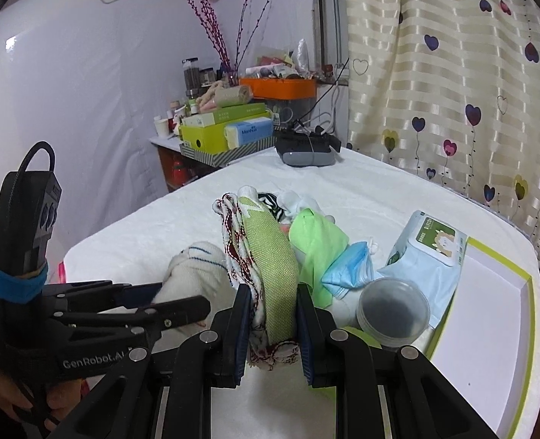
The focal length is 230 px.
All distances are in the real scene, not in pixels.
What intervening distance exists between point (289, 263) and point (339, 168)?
47.2 cm

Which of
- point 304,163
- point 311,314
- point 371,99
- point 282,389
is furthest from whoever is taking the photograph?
point 371,99

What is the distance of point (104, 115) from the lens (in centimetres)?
83.9

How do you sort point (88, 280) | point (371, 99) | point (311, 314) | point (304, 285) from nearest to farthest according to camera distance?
1. point (311, 314)
2. point (304, 285)
3. point (88, 280)
4. point (371, 99)

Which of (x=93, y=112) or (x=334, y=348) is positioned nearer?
(x=334, y=348)

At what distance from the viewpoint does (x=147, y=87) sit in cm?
91.3

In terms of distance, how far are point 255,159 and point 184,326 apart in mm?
514

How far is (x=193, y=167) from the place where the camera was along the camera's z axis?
1.17 metres

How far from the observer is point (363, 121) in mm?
626

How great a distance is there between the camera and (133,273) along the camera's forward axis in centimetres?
29.4

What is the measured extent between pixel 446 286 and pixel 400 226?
179 millimetres

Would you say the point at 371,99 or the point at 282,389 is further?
the point at 371,99

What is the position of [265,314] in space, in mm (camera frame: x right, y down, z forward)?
(-2, 43, 102)

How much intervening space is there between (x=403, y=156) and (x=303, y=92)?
1.422 ft

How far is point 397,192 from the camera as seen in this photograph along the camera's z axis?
0.44 metres

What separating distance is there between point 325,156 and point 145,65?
101.1 cm

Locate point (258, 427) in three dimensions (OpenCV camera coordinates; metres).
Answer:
(-0.009, 0.175, 0.139)

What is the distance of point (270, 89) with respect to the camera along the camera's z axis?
770 mm

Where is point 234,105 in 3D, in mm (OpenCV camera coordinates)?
(-119, -389, 722)

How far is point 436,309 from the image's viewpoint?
179 mm

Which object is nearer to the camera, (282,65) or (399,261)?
(399,261)

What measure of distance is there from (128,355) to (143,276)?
0.864 feet

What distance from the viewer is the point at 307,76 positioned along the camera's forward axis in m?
0.77
